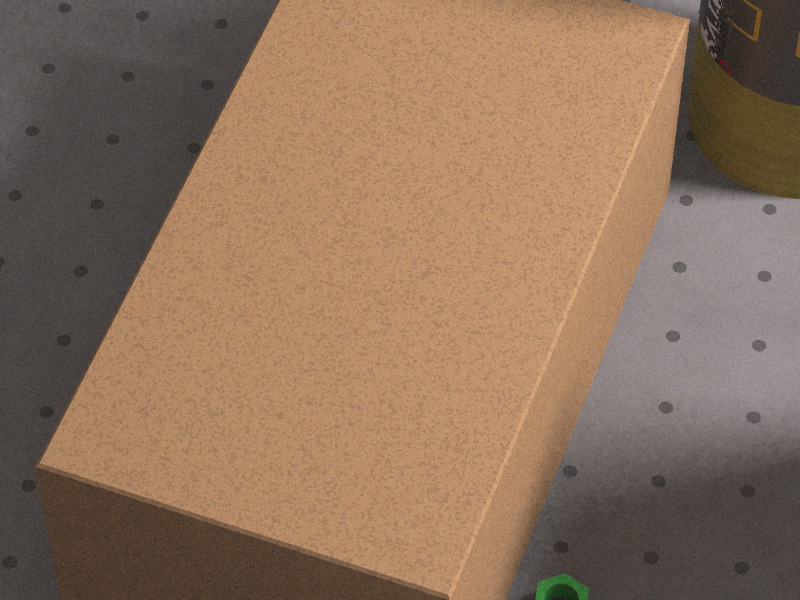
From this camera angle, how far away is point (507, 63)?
749 mm

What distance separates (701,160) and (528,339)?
0.473 feet

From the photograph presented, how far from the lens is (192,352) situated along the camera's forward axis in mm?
697

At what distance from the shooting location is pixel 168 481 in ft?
2.220

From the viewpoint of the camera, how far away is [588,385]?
775 mm

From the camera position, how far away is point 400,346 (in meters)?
0.698

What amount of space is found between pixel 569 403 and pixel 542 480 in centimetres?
2.1

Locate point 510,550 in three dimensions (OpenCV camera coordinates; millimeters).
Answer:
(27, 61, 726)

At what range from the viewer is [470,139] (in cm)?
73.4

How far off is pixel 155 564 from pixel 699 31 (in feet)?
0.723

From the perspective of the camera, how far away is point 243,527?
670 millimetres

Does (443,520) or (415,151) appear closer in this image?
(443,520)

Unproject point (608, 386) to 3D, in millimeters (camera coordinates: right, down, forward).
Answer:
(55, 23, 781)

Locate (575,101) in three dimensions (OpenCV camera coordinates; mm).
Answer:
(44, -50, 741)

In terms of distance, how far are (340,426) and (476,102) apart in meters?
0.102

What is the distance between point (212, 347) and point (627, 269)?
0.443 ft

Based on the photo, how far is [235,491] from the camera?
67.5 cm

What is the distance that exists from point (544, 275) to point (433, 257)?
0.089 ft

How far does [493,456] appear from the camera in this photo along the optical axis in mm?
681

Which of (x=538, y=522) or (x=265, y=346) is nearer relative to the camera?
(x=265, y=346)
